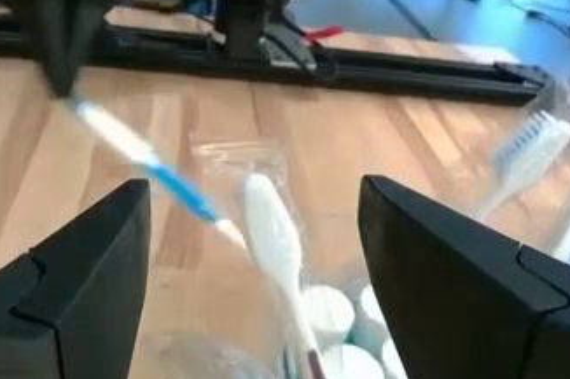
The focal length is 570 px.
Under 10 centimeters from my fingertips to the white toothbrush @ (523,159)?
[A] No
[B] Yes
[A] No
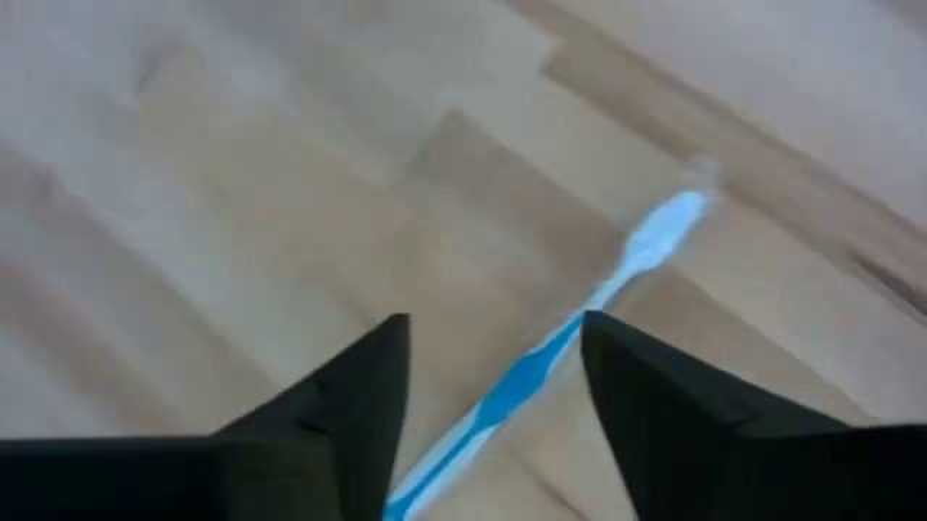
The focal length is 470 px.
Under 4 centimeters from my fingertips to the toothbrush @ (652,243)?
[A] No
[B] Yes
[A] No
